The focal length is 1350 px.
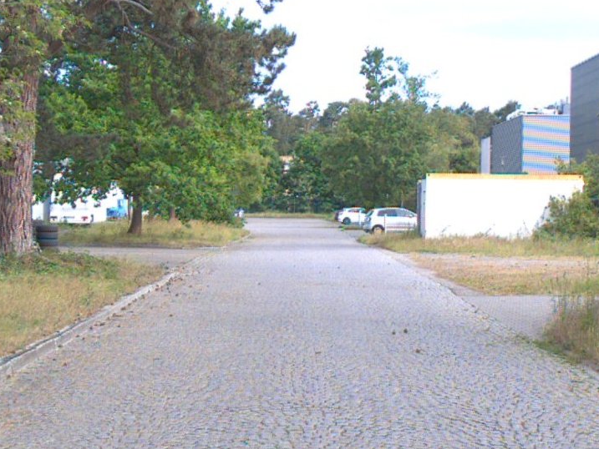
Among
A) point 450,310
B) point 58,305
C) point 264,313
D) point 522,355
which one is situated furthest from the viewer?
point 450,310

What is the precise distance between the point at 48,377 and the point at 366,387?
3337 mm

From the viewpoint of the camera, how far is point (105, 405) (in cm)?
1119

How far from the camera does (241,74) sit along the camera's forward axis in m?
33.2

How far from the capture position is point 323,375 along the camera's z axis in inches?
512

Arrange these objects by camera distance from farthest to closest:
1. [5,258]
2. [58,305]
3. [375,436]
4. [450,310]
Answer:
1. [5,258]
2. [450,310]
3. [58,305]
4. [375,436]

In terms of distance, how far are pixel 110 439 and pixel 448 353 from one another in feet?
21.8

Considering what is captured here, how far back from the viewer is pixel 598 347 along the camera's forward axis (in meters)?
15.2

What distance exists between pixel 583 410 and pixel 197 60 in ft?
74.1

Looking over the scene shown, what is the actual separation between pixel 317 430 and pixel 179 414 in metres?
1.32

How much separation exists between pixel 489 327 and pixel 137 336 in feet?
16.3

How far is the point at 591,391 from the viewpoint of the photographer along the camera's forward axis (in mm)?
12547

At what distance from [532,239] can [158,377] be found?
3947 cm

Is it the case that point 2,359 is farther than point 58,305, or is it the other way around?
point 58,305

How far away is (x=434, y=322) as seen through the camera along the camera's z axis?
19.3 m

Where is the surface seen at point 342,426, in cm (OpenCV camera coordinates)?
(32, 142, 995)

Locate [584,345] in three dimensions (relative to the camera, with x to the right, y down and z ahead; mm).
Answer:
(3206, 1301, 15216)

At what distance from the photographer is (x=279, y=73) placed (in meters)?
32.3

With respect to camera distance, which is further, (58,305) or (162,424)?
(58,305)

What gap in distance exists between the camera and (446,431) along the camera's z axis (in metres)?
9.92

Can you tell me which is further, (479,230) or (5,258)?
(479,230)

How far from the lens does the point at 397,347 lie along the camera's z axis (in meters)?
15.8

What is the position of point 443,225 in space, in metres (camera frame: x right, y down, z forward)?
(5.58, 0.03, 52.56)
